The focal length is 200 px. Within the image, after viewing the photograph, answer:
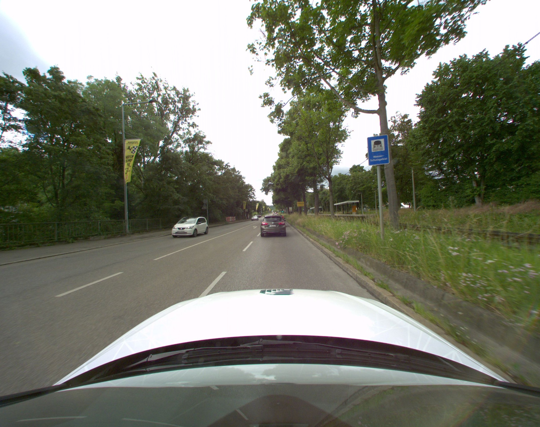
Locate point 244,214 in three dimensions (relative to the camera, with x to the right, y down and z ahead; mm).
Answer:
(-10135, 717, 69262)

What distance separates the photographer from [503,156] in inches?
584

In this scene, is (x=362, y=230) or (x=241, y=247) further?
(x=241, y=247)

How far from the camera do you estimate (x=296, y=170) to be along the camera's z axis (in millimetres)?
19567

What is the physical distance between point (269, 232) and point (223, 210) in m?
34.9

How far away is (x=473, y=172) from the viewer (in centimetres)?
1696

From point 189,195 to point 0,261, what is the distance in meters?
21.4

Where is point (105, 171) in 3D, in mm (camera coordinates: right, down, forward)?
(-10412, -2523, 12520)

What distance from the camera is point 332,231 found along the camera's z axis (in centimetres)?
860

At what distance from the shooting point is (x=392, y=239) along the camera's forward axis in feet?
14.5

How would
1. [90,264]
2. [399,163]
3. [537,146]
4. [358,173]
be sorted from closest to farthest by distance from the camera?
[90,264]
[537,146]
[399,163]
[358,173]

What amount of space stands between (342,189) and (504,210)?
41.6m

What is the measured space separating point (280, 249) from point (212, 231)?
12.2 m

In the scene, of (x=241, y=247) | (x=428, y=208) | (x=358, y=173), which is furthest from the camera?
(x=358, y=173)

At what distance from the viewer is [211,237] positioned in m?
13.7

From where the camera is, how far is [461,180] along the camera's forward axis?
20.2 m

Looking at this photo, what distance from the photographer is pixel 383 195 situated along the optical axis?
38861 millimetres

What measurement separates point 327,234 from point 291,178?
1463 cm

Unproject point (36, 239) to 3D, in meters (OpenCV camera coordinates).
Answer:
(-13.14, 1.48, 11.20)

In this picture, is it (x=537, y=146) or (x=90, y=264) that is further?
(x=537, y=146)

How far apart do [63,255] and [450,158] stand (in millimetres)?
25718

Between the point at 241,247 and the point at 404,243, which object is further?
the point at 241,247

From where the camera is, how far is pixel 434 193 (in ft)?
71.8
